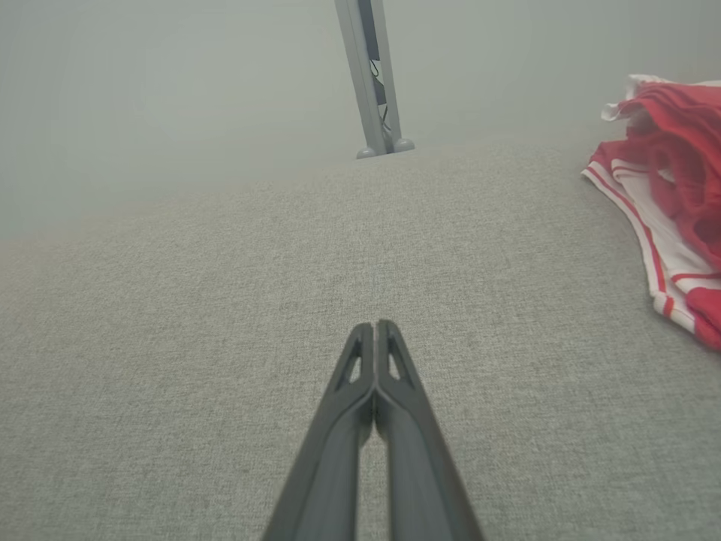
| distance camera to point (x=496, y=341) | 18 cm |
| distance between point (x=157, y=282) and point (x=496, y=341) | 24 cm |
| point (x=40, y=498) depth (from camera) | 16 cm |
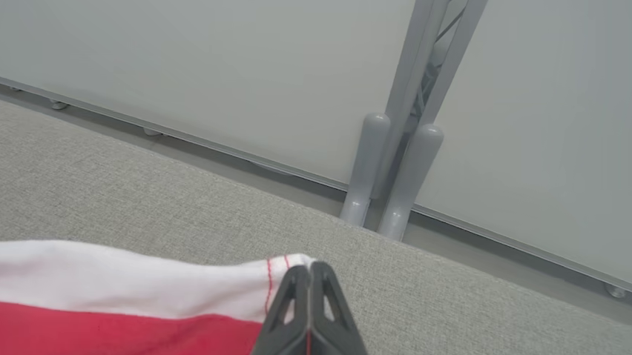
| distance camera to point (x=546, y=113) | 46 cm |
| distance between point (x=626, y=239) and point (x=287, y=56) | 54 cm |
| point (x=626, y=239) depth (from camera) | 51 cm |
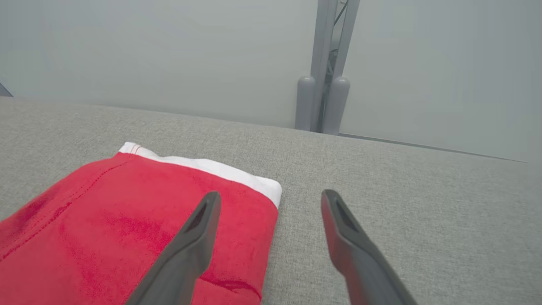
| distance camera to point (x=189, y=240) | 8 cm |
| distance between point (x=394, y=88) and point (x=410, y=39) | 11 cm |
| point (x=472, y=179) depth (from camera) | 22 cm |
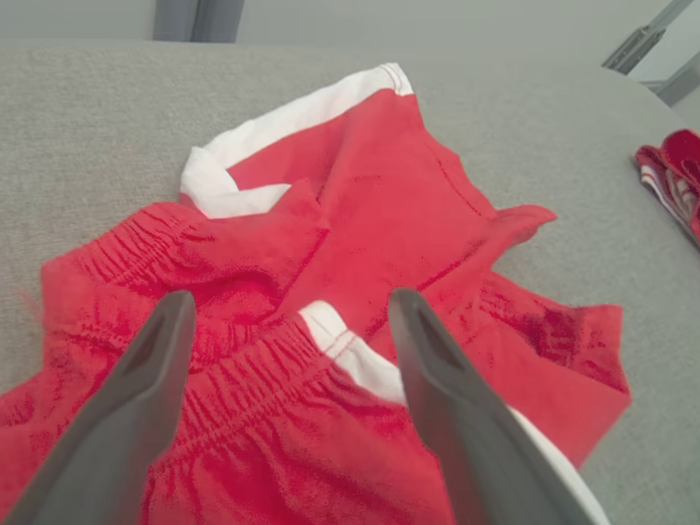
| distance camera to the garment at (x=281, y=387) | 16 cm |
| distance between point (x=649, y=63) and the garment at (x=281, y=387) | 129 cm |
| point (x=674, y=0) depth (from camera) | 105 cm |
